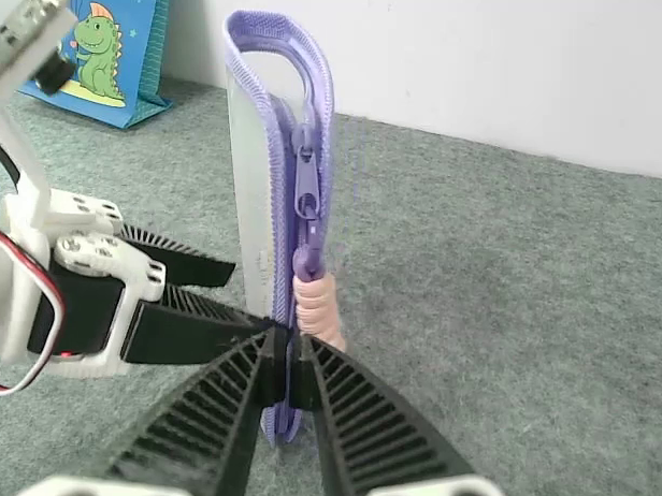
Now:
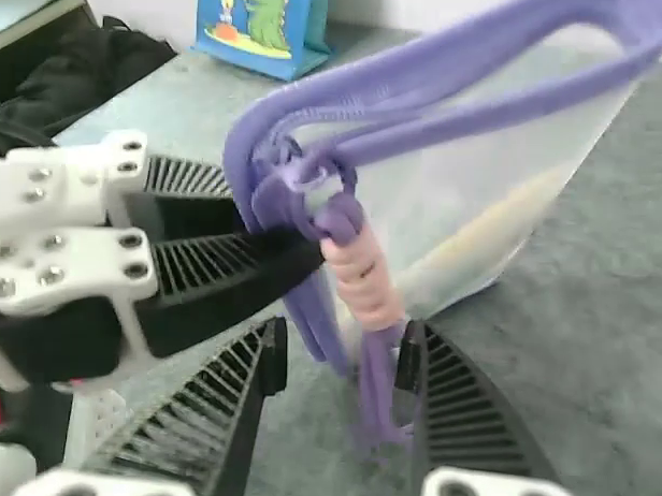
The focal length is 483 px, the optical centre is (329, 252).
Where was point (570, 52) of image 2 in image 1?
[370, 121]
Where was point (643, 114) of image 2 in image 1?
[422, 172]
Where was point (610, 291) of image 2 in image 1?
[402, 308]
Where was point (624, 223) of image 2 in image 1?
[410, 256]
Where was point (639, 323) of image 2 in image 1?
[422, 330]
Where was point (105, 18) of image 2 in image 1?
out of view
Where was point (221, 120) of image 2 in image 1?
[48, 163]
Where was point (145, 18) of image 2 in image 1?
out of view
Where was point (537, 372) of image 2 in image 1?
hidden
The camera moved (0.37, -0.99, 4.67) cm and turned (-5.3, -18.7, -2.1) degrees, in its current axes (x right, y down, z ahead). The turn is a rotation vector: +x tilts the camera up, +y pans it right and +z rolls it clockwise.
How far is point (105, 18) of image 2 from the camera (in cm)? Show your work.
Match in image 1: out of view, so can't triangulate
Depth ≈ 103.8 cm
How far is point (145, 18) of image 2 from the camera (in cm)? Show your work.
Match in image 1: out of view, so can't triangulate
Depth ≈ 94.1 cm
